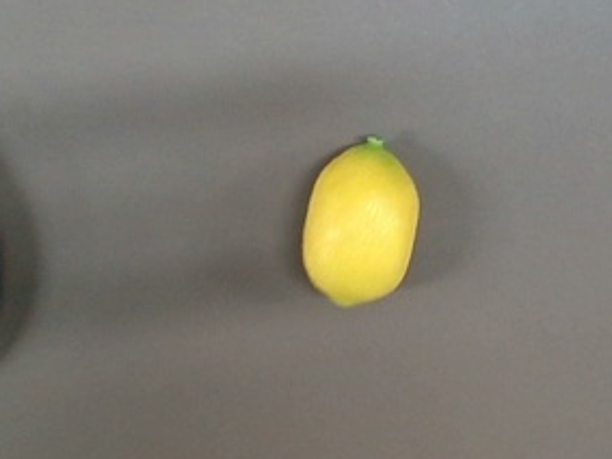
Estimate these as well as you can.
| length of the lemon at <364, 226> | 4 inches |
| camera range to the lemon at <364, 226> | 17 inches |
